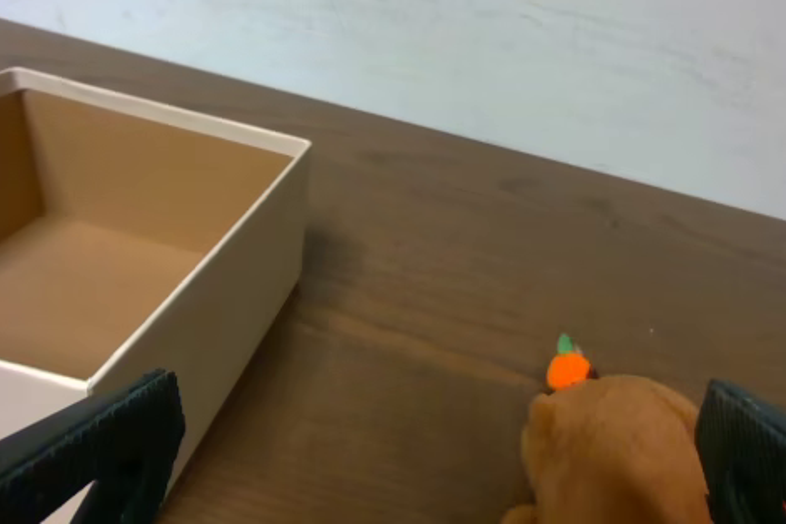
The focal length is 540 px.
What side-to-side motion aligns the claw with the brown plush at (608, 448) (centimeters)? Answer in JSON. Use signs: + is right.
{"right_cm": 6.7}
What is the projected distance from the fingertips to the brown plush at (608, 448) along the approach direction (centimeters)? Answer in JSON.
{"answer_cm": 8.0}
